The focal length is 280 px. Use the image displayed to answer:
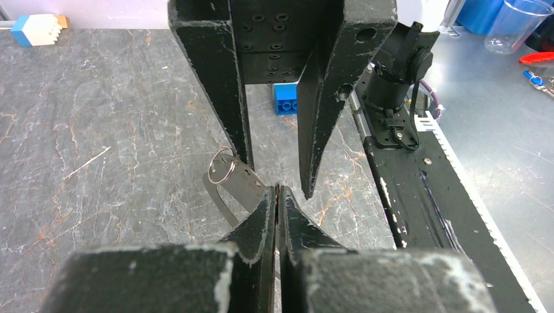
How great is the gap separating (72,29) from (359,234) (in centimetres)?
70.2

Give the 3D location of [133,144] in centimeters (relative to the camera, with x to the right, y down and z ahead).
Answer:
(-21.2, -1.9, 40.4)

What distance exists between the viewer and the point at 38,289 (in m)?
0.28

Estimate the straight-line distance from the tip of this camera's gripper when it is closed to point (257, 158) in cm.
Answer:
25.3

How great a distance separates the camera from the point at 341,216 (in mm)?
349

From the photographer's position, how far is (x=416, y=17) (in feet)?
1.12

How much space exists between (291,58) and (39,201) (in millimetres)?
370

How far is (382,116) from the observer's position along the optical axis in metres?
0.45

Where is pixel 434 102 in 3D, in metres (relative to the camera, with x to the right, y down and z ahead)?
(0.266, -0.095, 0.488)

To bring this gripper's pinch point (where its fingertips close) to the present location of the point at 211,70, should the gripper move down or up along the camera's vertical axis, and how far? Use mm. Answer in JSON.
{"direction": "up", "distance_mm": 54}

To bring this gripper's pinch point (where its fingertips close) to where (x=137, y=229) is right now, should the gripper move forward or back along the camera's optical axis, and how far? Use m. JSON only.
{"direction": "forward", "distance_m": 0.175}

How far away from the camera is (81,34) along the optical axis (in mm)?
587

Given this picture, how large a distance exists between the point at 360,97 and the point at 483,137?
0.20 meters

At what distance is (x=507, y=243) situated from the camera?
33.4 cm

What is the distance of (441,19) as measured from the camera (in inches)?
13.97

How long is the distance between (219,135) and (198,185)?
9.0 cm

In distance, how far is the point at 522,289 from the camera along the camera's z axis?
0.990 ft

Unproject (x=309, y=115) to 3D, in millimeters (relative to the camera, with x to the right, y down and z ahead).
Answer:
(15, -23, 152)

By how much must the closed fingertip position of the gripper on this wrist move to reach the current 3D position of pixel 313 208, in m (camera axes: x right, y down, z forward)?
(0.042, 0.046, 0.205)

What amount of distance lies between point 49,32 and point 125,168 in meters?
0.40

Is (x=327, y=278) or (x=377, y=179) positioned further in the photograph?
(x=377, y=179)

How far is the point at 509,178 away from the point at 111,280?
0.50 meters

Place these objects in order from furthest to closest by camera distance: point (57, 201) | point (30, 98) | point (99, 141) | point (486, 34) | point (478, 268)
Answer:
1. point (486, 34)
2. point (30, 98)
3. point (99, 141)
4. point (57, 201)
5. point (478, 268)

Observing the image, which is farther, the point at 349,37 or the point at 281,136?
the point at 281,136

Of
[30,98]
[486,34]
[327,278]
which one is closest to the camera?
[327,278]

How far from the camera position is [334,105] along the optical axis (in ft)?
0.46

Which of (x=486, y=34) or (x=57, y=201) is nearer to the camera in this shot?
(x=57, y=201)
